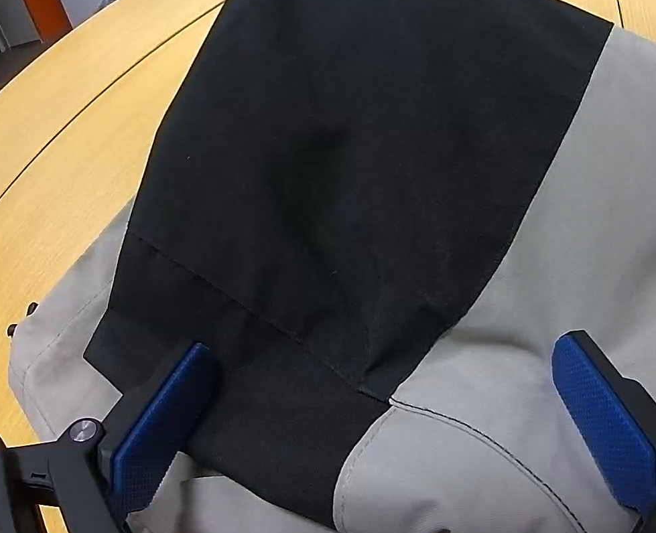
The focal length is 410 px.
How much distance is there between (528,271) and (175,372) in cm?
10.8

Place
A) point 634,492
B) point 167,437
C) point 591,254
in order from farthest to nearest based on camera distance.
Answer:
1. point 591,254
2. point 167,437
3. point 634,492

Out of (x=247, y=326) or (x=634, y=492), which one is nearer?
(x=634, y=492)

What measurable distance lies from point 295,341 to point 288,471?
1.56 inches

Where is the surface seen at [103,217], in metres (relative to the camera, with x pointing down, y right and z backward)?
(-0.025, -0.132, -0.214)

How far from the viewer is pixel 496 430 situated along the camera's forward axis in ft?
0.329

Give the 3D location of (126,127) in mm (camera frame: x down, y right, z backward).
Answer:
(-97, -153, -267)

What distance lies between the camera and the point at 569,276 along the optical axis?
11.7 centimetres

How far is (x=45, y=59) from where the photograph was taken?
487mm

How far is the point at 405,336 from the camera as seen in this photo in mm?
119

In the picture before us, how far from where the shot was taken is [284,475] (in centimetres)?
10.5

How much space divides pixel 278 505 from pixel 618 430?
0.092 meters

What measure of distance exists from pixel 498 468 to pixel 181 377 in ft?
0.283

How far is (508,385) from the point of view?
0.108 m

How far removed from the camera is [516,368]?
110 millimetres

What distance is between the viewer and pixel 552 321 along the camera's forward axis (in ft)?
0.374

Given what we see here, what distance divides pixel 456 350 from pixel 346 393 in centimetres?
3.5

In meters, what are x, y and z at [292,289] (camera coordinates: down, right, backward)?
(0.007, -0.011, -0.127)

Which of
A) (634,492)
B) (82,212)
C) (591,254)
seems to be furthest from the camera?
(82,212)

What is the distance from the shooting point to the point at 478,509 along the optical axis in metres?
0.089

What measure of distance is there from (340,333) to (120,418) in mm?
69
